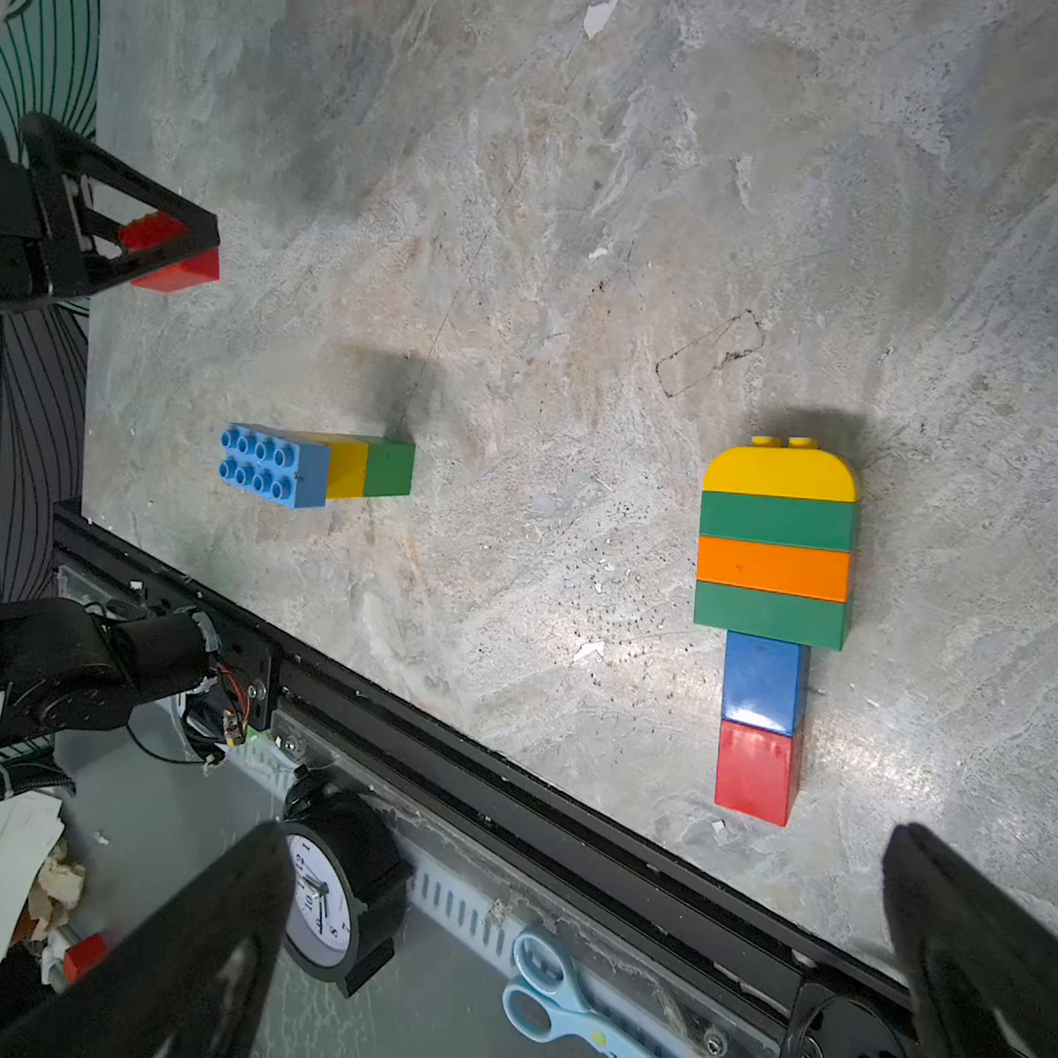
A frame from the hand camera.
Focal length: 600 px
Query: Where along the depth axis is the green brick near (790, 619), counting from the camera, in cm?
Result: 25.3 cm.
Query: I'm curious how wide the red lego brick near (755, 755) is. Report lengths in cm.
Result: 3.4 cm.
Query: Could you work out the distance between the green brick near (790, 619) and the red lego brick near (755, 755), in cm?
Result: 6.0 cm.
